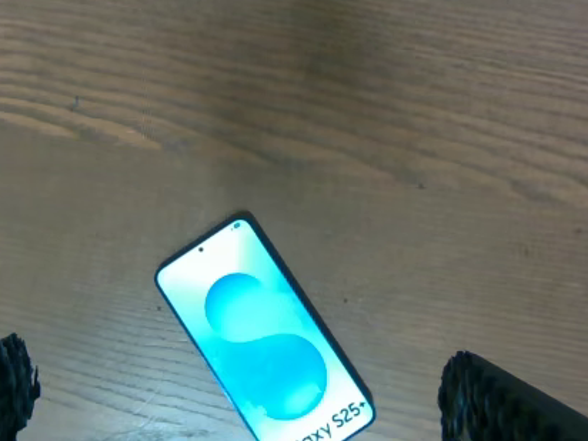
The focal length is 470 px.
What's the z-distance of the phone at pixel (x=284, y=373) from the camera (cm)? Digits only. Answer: 29.6
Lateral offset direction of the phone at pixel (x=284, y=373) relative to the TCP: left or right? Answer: right
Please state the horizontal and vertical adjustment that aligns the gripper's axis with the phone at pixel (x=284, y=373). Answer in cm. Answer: right 3.1; down 14.8
